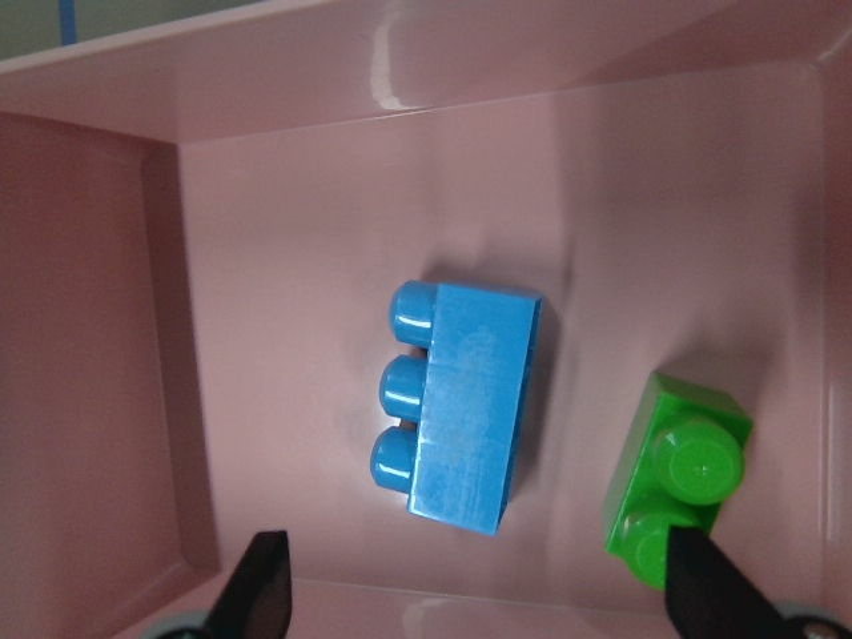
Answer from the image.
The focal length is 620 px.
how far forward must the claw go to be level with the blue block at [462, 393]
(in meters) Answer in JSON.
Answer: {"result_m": 0.082}
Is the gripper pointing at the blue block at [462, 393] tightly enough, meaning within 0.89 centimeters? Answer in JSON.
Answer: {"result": false}
